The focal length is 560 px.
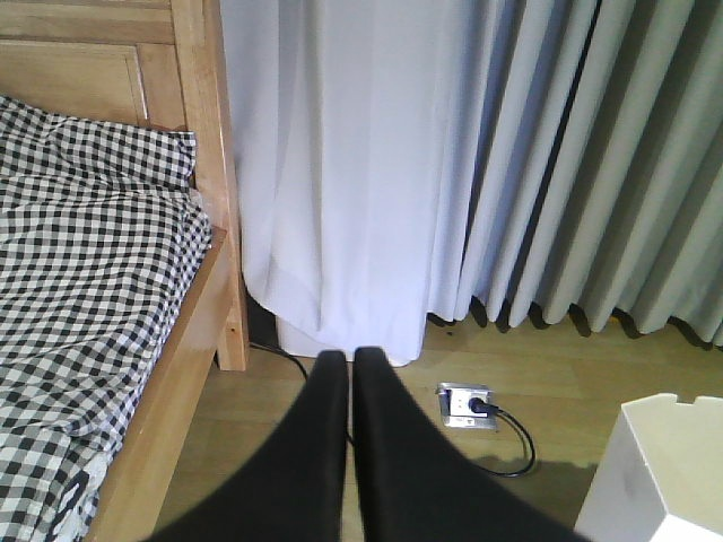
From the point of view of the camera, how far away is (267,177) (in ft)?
3.702

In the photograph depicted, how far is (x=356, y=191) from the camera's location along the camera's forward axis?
1108 millimetres

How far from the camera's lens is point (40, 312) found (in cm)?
71.0

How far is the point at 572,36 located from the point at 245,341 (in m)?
0.931

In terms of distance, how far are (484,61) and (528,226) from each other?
0.430m

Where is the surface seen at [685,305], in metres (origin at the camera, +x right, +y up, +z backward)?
(0.865, -0.149, -1.461)

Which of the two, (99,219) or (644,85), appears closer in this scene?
(99,219)

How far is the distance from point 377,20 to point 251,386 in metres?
0.835

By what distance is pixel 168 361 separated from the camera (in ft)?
2.627

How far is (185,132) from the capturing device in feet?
3.257

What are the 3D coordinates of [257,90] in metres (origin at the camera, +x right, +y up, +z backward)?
(-0.176, 0.298, -1.066)

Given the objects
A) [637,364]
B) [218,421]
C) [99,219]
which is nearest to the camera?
[99,219]

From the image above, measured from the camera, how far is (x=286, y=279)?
46.47 inches

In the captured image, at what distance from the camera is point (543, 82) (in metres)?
1.145

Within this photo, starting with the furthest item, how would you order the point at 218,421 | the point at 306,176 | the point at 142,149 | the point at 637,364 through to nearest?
the point at 637,364 → the point at 218,421 → the point at 306,176 → the point at 142,149

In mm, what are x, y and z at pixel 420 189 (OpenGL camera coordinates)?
(141, 117, -1117)

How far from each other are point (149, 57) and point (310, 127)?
29.7 centimetres

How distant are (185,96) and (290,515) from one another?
0.974 m

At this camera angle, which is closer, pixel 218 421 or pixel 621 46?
pixel 621 46

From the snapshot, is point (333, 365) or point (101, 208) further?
point (101, 208)

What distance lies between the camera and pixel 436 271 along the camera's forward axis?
1.373 meters

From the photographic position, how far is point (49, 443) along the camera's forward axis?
1.701 ft

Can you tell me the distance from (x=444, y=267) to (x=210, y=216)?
59.3cm
